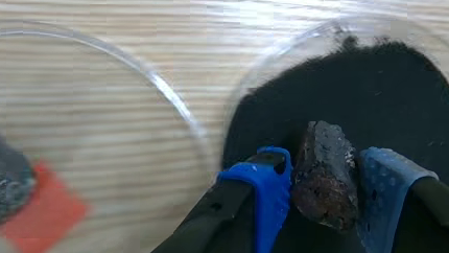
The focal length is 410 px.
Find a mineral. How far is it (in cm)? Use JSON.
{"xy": [325, 179], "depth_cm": 13.7}
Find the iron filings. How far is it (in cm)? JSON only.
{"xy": [399, 101], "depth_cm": 14.2}
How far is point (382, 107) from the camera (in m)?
0.140
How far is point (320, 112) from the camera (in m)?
0.134
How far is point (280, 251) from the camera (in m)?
0.134
